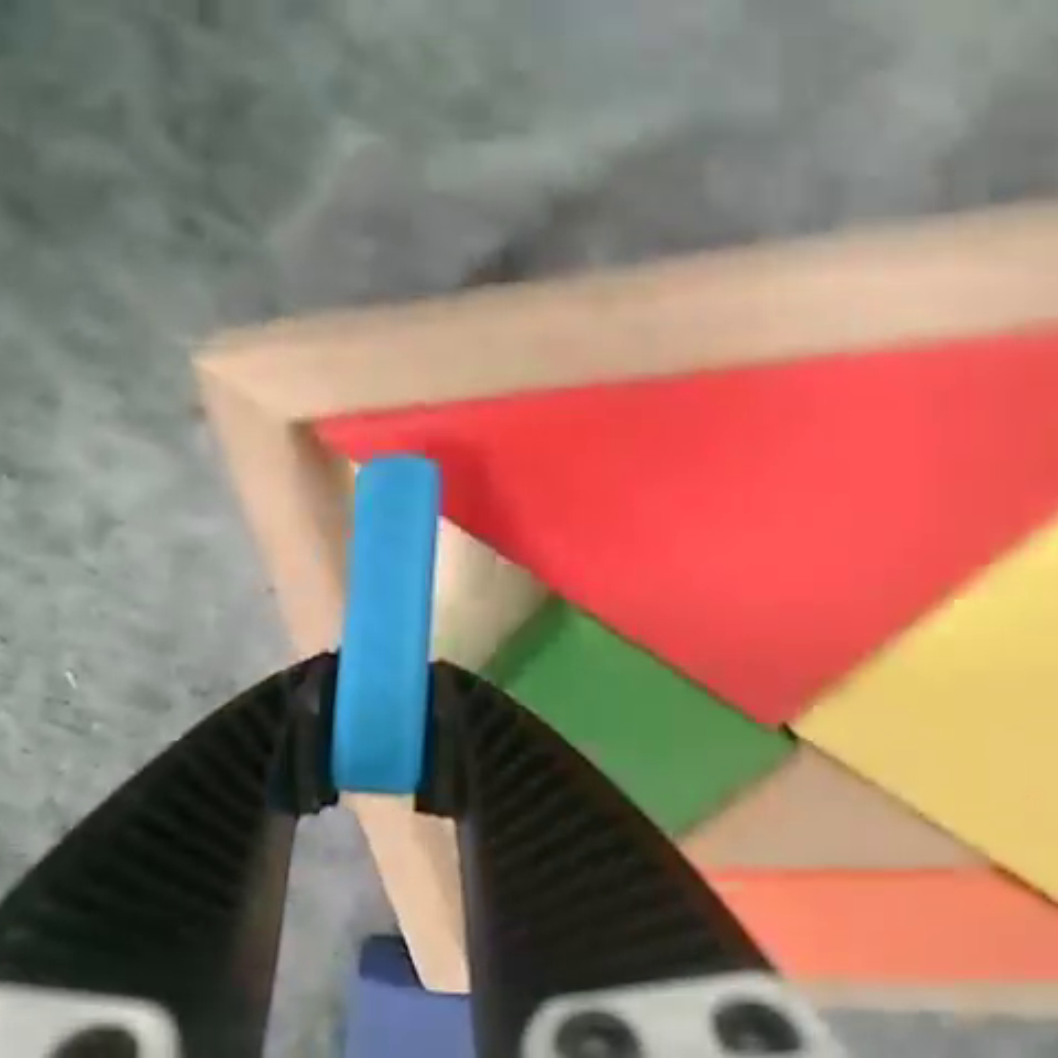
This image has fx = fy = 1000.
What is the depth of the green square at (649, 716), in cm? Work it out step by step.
Actual span ~ 3.8 cm
Endpoints: (532, 617), (739, 793)
Span in pixels = sqrt((739 - 532)**2 + (793 - 617)**2) = 272 px
Depth = focal length * actual span / span in pixels = 1000 * 3.8 / 272 = 14.0 cm
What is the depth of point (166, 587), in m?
0.150
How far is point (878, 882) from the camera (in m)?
0.147
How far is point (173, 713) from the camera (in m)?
0.164
